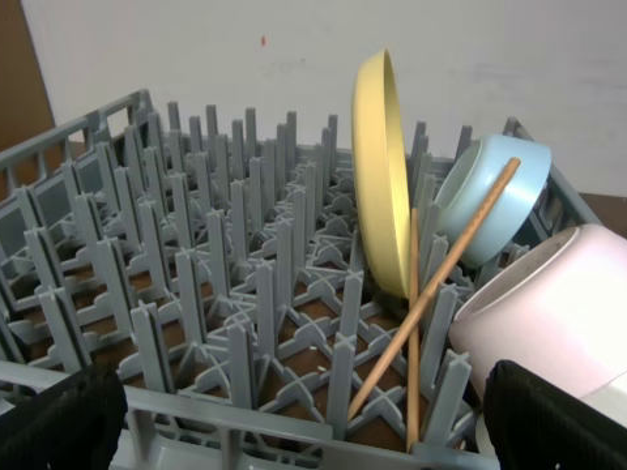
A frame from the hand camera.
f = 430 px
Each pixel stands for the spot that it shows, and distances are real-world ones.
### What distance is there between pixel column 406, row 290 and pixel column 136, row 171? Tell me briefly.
38.9 cm

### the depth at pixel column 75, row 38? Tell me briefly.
About 58.7 cm from the camera.

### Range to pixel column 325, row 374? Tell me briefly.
28.0 cm, roughly.

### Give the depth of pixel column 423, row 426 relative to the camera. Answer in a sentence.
That's 23.9 cm.

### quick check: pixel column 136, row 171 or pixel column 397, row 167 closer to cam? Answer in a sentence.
Pixel column 397, row 167 sits closer.

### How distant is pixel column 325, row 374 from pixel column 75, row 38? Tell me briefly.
Around 59.4 cm, point to point.

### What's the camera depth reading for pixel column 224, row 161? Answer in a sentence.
Pixel column 224, row 161 sits about 51.9 cm away.

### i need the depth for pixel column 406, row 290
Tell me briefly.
Estimated at 29.4 cm.

